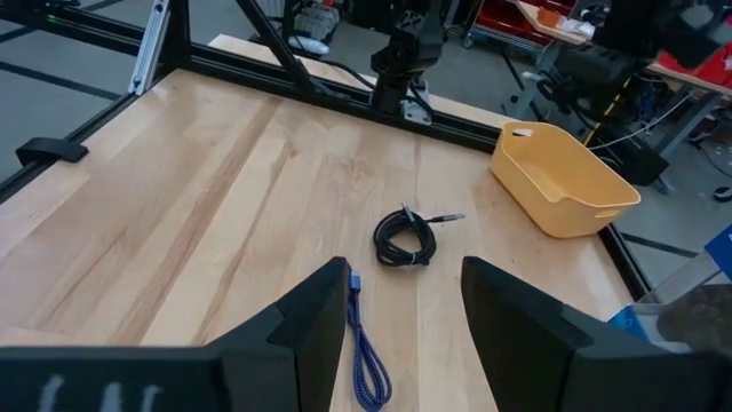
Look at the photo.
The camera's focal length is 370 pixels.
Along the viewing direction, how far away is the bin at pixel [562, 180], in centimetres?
61.5

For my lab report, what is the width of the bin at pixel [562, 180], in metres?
0.198

